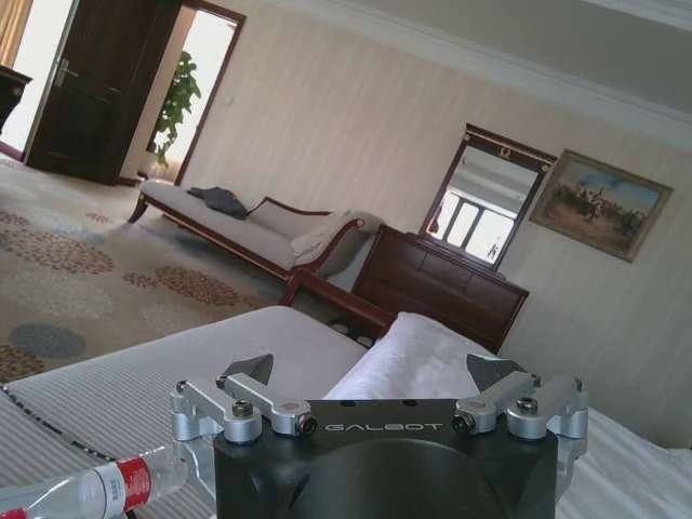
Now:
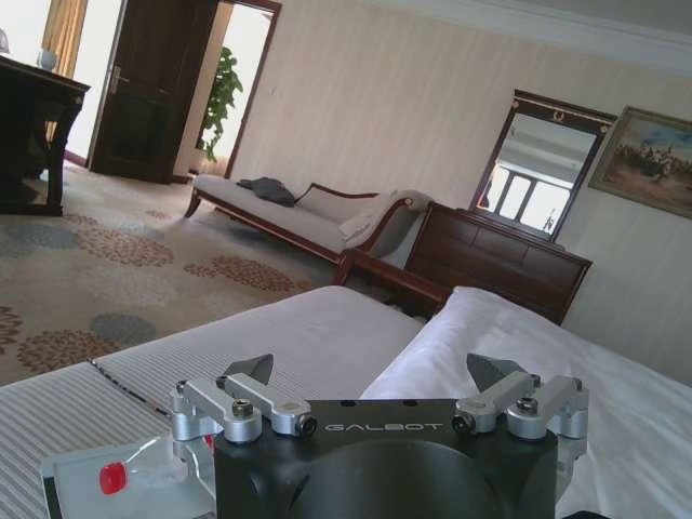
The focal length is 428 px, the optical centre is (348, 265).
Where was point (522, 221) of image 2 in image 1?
[468, 248]
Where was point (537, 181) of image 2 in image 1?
[485, 209]
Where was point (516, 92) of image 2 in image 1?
[468, 126]
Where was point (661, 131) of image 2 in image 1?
[594, 174]
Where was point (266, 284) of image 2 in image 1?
[211, 298]
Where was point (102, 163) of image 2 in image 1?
[40, 159]
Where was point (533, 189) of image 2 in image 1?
[480, 217]
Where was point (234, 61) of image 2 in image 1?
[193, 66]
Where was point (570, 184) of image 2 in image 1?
[514, 214]
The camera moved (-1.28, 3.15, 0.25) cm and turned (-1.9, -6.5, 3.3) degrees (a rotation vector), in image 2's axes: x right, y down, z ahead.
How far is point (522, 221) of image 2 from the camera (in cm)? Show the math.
In image 1: (468, 248)
Lens distortion: small
Without the rotation = (468, 248) rotated by (1.9, 6.5, -3.3) degrees = (521, 224)
Parallax in y = 224 - 221 = 3 px, too small to triangulate
Depth by eye ≈ 333.4 cm
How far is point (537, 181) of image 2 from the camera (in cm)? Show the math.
In image 1: (485, 209)
Lens distortion: small
Without the rotation = (485, 209) rotated by (1.9, 6.5, -3.3) degrees = (538, 182)
Parallax in x = 538 - 537 = 1 px, too small to triangulate
Depth by eye ≈ 326.7 cm
